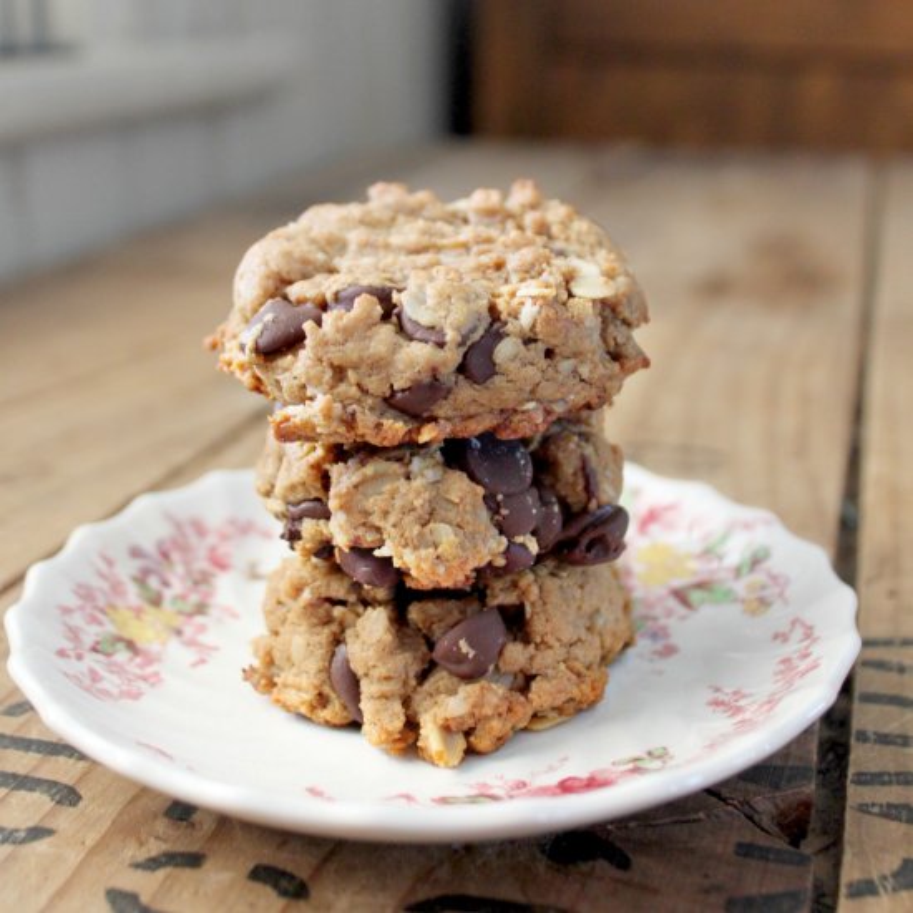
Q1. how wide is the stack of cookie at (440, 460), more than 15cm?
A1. No.

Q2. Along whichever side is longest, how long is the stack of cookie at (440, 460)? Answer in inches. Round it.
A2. Roughly 4in at its longest.

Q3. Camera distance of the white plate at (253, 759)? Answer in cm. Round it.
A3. It's roughly 37cm from the lens.

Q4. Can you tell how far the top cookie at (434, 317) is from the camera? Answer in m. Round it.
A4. I'd say 0.36m.

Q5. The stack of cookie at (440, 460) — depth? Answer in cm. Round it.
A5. The stack of cookie at (440, 460) sits about 37cm away.

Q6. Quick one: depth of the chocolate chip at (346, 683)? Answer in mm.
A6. I'd say 382mm.

